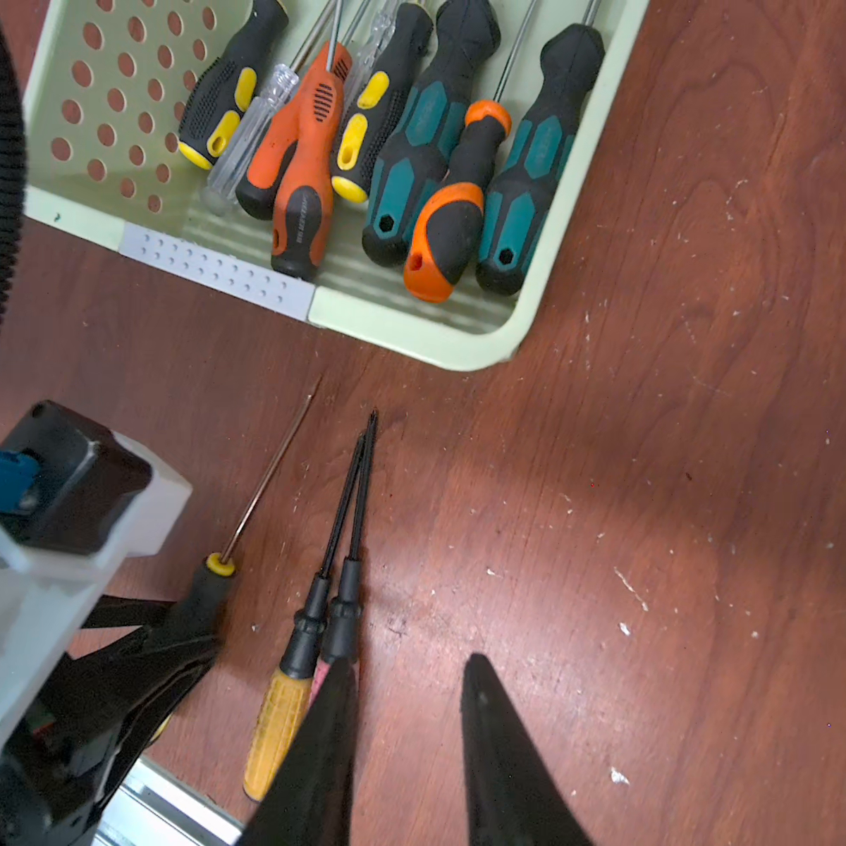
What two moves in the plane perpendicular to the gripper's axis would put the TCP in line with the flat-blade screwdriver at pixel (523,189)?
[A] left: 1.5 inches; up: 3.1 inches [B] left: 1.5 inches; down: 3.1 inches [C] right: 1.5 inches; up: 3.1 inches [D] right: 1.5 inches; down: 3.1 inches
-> [C]
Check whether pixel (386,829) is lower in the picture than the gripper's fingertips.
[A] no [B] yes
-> [B]
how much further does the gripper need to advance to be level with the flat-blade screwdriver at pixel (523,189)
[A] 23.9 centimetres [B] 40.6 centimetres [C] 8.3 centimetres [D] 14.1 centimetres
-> [D]
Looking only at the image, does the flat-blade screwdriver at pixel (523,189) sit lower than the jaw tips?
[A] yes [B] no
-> [B]
